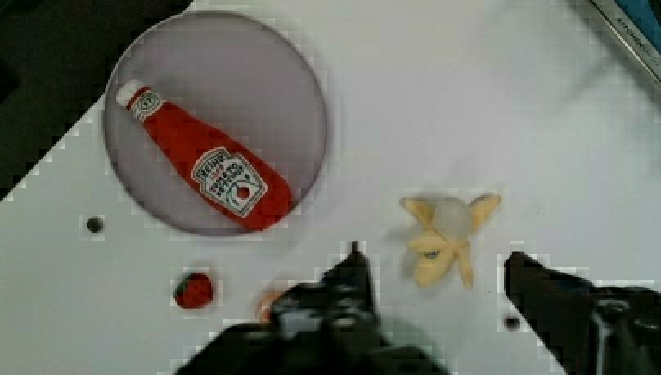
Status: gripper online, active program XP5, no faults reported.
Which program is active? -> XP5
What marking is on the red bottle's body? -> A Heinz tomato ketchup label
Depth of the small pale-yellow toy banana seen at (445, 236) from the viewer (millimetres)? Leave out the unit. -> 580
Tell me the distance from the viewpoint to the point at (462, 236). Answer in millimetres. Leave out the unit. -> 580
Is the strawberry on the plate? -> No, the strawberry is on the white table.
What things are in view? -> Ketchup bottle, round plate, strawberry, peeled toy banana, partly hidden orange item, black gripper, white table
